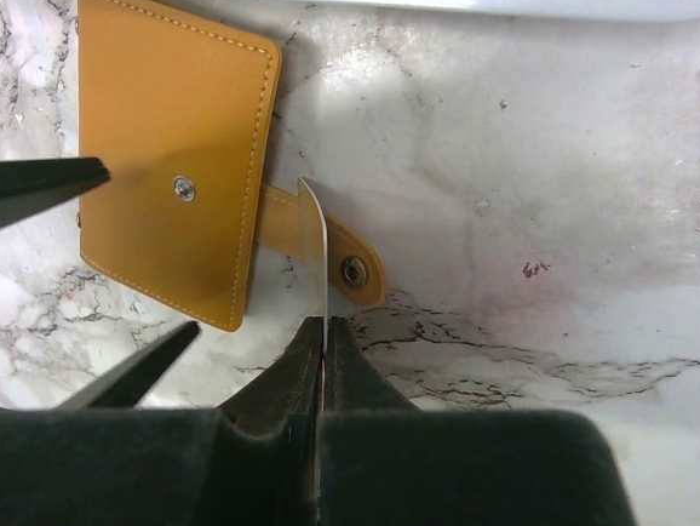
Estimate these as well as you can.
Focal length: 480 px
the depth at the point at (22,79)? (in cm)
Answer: 19.4 cm
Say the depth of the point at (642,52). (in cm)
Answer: 10.3 cm
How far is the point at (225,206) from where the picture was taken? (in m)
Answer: 0.155 m
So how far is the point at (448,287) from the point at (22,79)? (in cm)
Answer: 19.1 cm
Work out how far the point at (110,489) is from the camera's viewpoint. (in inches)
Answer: 1.2 in
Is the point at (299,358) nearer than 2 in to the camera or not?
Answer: No
